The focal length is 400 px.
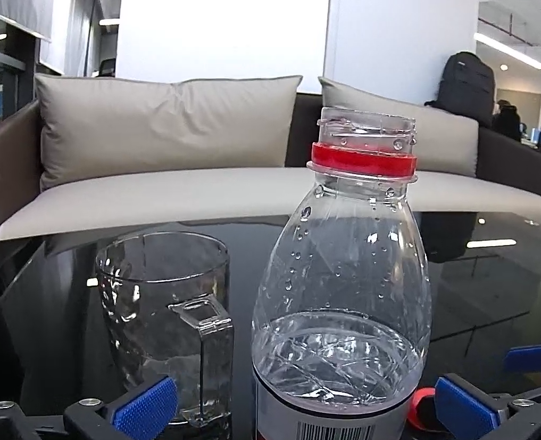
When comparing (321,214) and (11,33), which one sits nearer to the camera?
(321,214)

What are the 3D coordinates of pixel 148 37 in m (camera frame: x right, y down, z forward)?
(-0.537, -0.800, 1.528)

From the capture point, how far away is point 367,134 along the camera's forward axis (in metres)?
0.130

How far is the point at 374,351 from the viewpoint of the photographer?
131mm

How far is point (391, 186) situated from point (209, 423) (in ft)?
0.575

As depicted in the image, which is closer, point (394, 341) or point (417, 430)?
point (394, 341)

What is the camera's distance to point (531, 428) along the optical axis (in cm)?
6.4

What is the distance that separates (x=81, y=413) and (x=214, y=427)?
0.498ft

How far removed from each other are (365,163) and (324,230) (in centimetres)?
2.8

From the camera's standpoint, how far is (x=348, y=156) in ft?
0.431

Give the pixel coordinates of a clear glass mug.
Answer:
[165, 316]

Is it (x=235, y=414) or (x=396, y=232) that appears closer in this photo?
(x=396, y=232)

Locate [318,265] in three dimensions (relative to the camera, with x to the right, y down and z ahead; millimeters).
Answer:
(17, 16, 139)

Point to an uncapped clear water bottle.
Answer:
(340,316)

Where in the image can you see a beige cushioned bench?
(221, 177)

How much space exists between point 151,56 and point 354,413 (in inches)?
67.90

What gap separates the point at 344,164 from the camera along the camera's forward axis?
13.3cm

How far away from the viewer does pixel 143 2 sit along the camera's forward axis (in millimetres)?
1466

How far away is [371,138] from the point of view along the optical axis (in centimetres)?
13.0

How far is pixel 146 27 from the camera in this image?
4.956 ft
